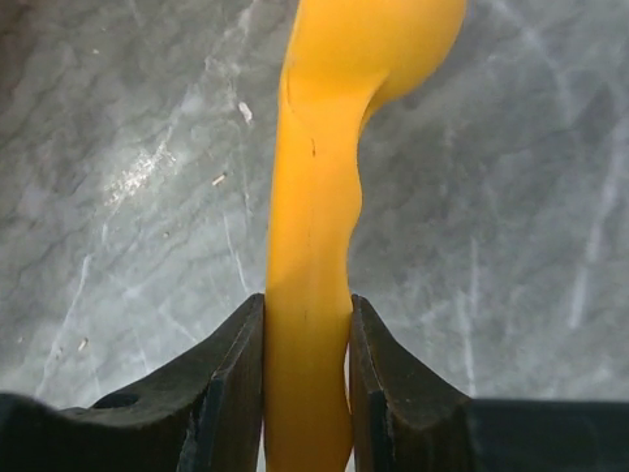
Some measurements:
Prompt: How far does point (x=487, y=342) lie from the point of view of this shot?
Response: 0.209 meters

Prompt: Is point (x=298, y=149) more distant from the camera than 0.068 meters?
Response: Yes

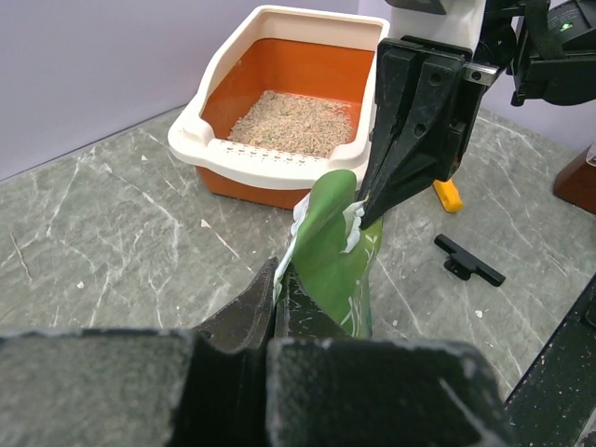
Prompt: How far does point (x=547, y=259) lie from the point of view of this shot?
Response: 0.498 meters

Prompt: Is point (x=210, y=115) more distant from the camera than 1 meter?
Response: No

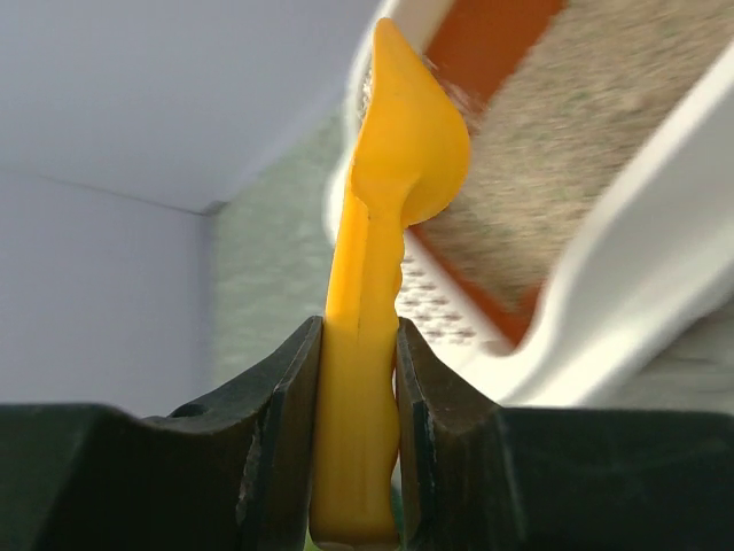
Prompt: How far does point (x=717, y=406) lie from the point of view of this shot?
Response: 0.279 meters

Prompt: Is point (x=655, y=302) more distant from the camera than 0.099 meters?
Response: Yes

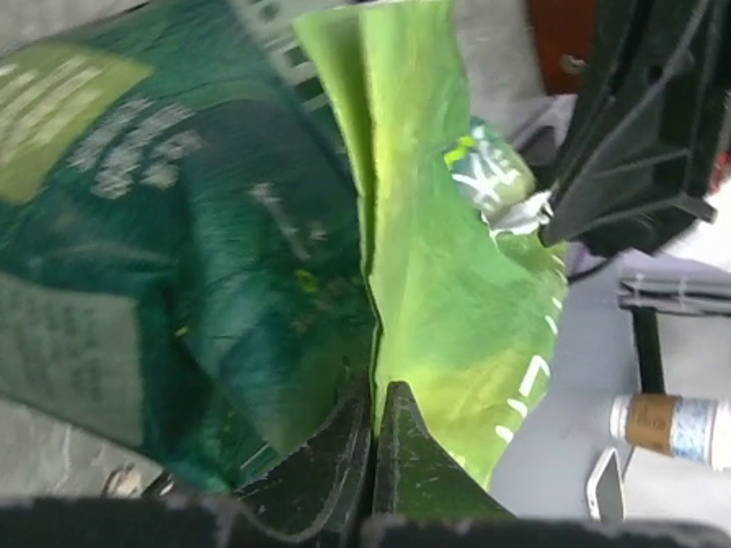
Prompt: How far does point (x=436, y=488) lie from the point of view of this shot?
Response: 0.081 meters

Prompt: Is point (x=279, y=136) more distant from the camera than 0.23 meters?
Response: No

